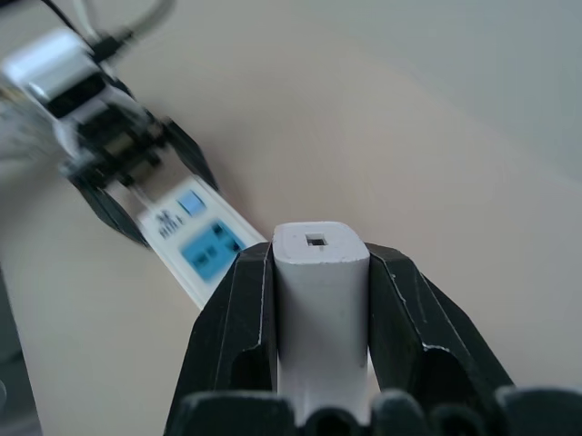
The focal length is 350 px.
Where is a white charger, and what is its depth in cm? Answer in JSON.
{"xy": [322, 259], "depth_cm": 7.8}
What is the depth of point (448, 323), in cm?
6.2
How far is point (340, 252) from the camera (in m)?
0.082
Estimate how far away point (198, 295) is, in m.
0.205
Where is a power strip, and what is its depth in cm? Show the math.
Location: (195, 231)
Endpoints: (167, 266), (228, 203)
Apparent span = sqrt((228 - 167)**2 + (266 - 203)**2) = 88 px
Physical span ~ 5.7 cm
Depth = focal length * physical span / apparent span = 350 * 5.7 / 88 = 22.7 cm
